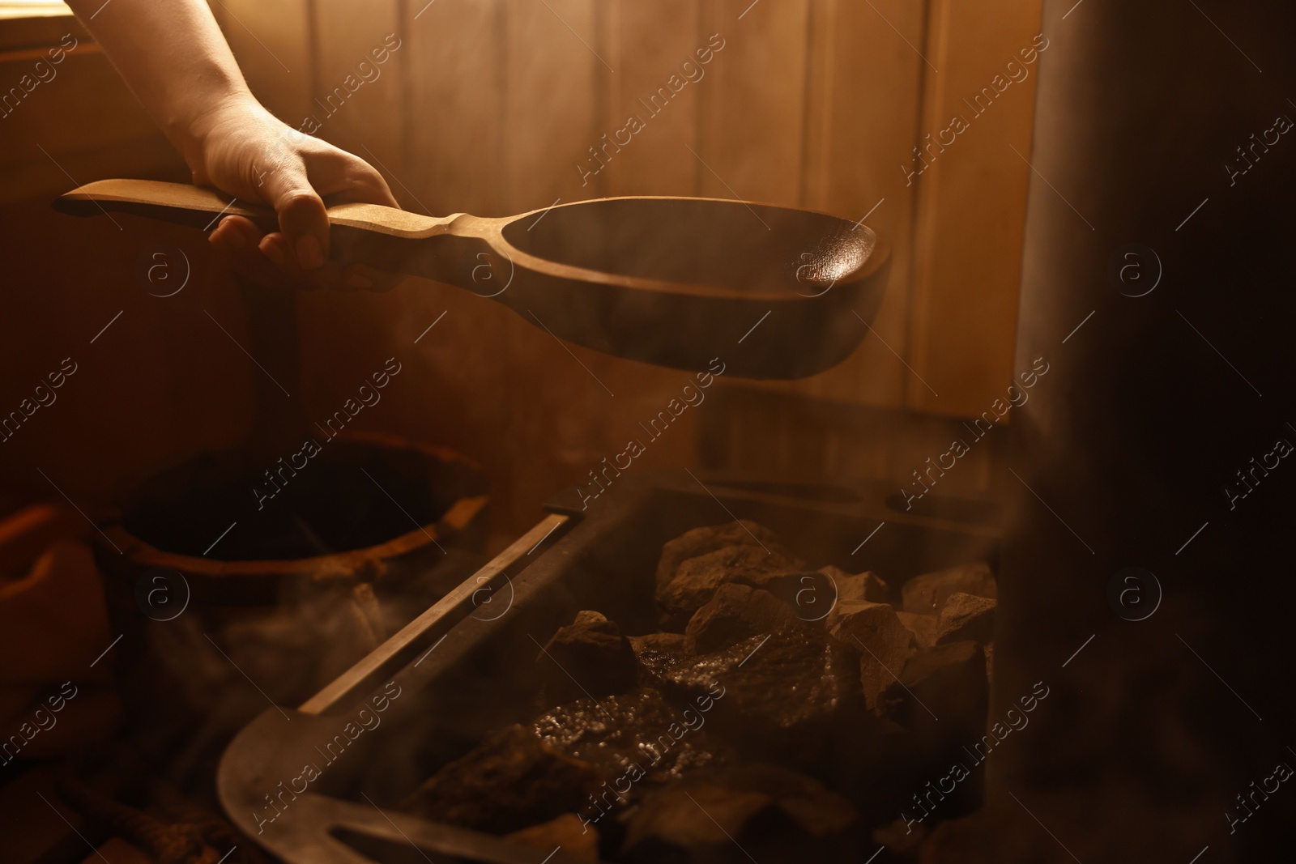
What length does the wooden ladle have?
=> About 0.402 m.
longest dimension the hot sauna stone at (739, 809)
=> Around 0.094 m, longest side.
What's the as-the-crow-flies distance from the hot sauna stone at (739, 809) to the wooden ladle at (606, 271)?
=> ~0.291 m
